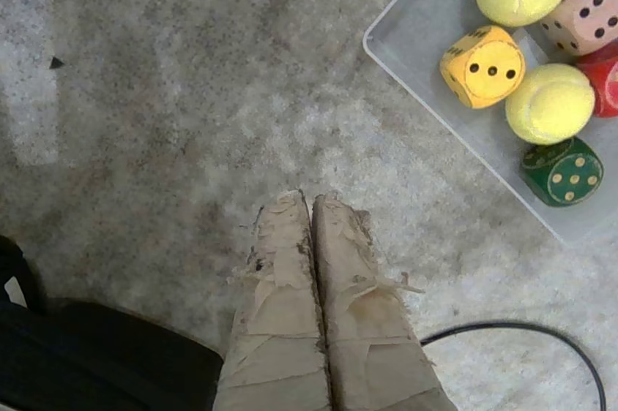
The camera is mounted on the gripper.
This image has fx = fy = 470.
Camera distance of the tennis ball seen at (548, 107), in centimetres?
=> 37.3 cm
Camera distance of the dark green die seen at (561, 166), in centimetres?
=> 39.6 cm
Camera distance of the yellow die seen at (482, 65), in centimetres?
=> 36.4 cm
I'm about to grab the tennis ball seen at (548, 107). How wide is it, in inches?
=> 2.4 in
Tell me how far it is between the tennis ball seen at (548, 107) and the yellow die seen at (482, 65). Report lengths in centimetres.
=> 6.5 cm
